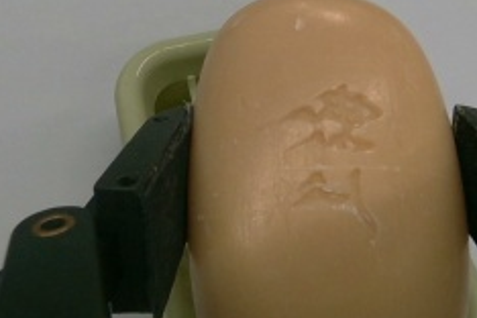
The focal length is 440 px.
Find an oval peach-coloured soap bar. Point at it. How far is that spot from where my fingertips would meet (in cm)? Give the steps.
Where the fingertips would meet: pixel (315, 141), depth ~ 11.4 cm
Oval peach-coloured soap bar: pixel (329, 259), depth ~ 7.2 cm
Forward = object depth - fingertip depth = 7.2 - 11.4 = -4.2 cm
Right of the fingertips ~ -0.1 cm
Down from the fingertips ~ 1.7 cm
Straight-line distance = sqrt(forward**2 + right**2 + down**2) = sqrt((-4.2)**2 + (-0.1)**2 + 1.7**2) = 4.5 cm
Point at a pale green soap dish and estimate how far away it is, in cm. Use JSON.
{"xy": [155, 86], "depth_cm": 14.7}
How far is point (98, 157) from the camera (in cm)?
16.1
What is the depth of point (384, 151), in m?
0.080
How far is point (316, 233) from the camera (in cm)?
7.3
